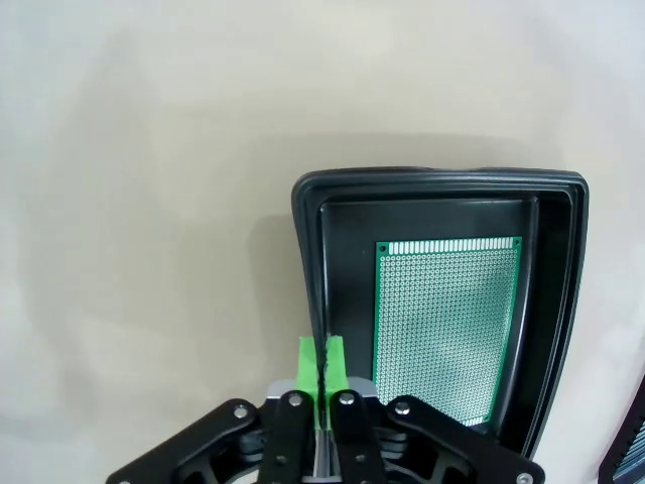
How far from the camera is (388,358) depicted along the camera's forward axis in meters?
0.176

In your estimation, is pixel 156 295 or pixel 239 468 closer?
pixel 239 468

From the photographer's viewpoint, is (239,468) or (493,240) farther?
(493,240)

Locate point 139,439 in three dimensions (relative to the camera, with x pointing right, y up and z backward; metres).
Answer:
(-0.107, -0.112, -0.173)

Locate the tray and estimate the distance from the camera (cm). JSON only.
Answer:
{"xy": [307, 251], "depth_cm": 12.2}

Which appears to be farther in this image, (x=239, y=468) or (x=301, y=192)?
(x=301, y=192)

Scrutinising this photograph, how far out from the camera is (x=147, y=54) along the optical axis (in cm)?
13.0

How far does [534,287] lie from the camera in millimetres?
173

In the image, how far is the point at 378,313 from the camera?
0.555 feet

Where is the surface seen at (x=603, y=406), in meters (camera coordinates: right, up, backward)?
(0.240, -0.137, -0.222)

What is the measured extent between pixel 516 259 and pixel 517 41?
115 mm

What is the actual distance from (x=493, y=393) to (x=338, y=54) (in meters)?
0.204

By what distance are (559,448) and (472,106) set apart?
0.277m

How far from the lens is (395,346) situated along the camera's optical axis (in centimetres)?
17.5

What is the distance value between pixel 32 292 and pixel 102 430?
90 millimetres

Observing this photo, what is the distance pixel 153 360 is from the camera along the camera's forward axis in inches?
6.39

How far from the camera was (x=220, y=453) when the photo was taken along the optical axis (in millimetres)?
85

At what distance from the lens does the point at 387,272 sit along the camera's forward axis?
16.5 centimetres
